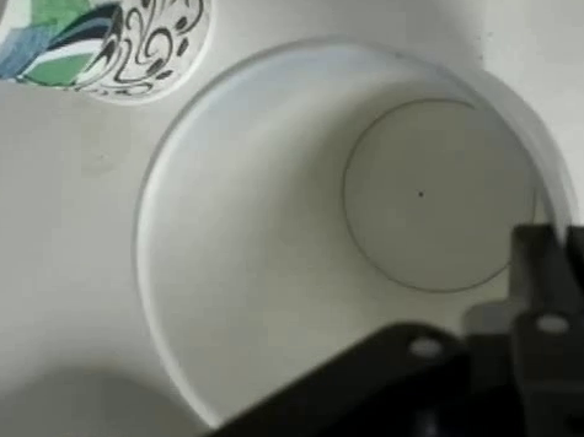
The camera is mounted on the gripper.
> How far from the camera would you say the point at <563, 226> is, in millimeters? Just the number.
162
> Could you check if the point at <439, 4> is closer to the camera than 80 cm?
Yes
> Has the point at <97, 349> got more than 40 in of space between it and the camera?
No
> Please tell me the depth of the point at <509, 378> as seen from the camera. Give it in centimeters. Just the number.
11.9
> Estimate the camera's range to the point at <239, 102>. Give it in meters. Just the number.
0.209
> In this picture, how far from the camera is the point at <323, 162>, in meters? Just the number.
0.250
